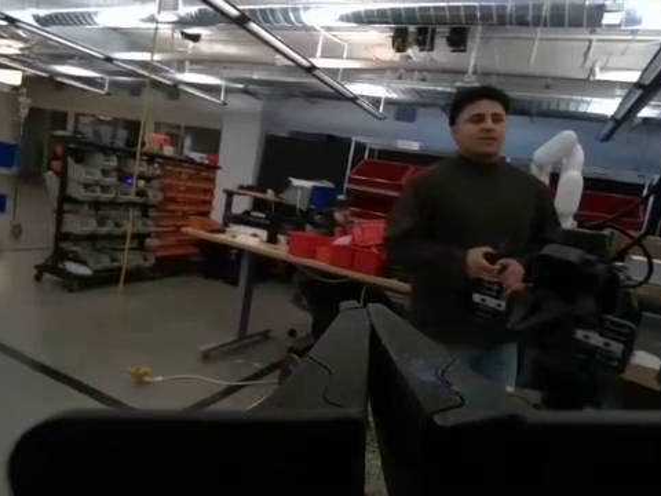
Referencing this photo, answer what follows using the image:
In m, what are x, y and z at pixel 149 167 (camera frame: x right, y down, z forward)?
(-1.644, -0.730, 4.045)

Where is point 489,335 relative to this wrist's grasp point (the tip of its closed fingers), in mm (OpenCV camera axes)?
(434, 224, 1129)

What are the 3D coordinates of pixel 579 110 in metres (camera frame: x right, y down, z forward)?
(2.383, -1.313, 4.244)

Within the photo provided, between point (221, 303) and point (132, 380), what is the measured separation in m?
1.51

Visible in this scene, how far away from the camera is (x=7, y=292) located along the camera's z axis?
3.37 metres

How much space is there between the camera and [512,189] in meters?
1.29

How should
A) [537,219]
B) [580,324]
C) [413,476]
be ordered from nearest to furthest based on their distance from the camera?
[413,476] < [580,324] < [537,219]

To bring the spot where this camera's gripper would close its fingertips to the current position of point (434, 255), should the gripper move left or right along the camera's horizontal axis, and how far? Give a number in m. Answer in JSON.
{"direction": "right", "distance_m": 0.275}

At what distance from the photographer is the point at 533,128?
14.844 feet

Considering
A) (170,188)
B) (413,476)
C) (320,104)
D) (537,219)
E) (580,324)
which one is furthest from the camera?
(320,104)

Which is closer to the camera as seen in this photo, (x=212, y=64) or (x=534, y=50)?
(x=534, y=50)

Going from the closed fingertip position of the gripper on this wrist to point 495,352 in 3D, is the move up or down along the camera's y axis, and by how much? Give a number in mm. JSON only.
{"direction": "down", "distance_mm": 273}

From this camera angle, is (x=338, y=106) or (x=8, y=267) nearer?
(x=8, y=267)

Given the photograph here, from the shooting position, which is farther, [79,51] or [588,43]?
[79,51]

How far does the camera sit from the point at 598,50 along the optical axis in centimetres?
373.0

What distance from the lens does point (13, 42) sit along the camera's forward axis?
4.88 m

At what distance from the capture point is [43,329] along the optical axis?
9.263ft

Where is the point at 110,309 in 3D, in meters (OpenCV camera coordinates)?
(-1.656, 0.463, 3.346)

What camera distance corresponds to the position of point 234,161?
527.4 cm

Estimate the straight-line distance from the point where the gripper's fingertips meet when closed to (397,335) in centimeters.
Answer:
2.5

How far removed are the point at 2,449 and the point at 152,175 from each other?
2.77 m

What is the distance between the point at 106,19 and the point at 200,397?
13.109ft

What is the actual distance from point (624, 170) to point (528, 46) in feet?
4.92

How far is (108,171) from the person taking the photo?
3.75 m

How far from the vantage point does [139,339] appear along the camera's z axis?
9.545 ft

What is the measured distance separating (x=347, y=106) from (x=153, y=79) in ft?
7.49

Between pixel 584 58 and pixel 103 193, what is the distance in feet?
13.96
